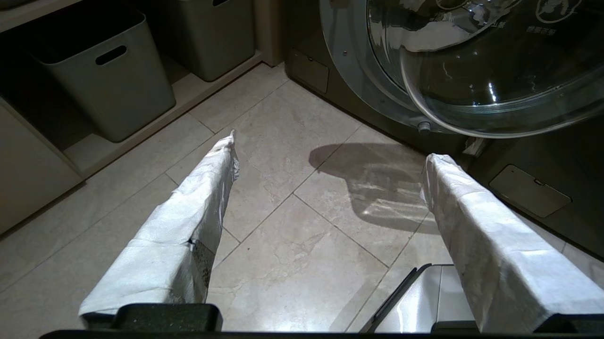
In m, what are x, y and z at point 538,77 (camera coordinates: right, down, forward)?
(0.404, -0.163, 0.517)

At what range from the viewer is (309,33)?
949 millimetres

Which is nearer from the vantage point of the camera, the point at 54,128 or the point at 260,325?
the point at 260,325

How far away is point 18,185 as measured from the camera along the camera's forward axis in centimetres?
78.3

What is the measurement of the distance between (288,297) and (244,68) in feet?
2.76

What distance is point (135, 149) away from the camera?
39.37 inches

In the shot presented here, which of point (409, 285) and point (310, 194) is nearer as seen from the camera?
point (409, 285)

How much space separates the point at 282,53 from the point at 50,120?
0.83 m

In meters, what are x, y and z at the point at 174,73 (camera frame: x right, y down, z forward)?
(-0.469, -0.372, 1.140)

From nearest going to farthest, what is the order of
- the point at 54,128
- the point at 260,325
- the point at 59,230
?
the point at 260,325 → the point at 59,230 → the point at 54,128

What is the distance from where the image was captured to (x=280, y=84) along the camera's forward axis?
1179 mm

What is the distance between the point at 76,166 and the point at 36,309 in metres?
0.38

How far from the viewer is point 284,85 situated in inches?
46.19

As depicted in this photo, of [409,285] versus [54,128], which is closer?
[409,285]

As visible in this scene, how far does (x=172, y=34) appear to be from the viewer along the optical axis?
1027 mm

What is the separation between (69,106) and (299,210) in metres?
0.86

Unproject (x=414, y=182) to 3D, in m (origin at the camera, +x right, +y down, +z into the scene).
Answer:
(0.353, 0.030, 0.958)

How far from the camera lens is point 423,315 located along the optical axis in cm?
51.8

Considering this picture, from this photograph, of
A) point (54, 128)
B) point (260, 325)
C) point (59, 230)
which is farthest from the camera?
point (54, 128)

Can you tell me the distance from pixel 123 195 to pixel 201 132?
0.31 metres

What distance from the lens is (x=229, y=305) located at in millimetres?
760

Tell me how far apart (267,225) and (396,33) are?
0.59 m

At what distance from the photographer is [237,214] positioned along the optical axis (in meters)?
0.89
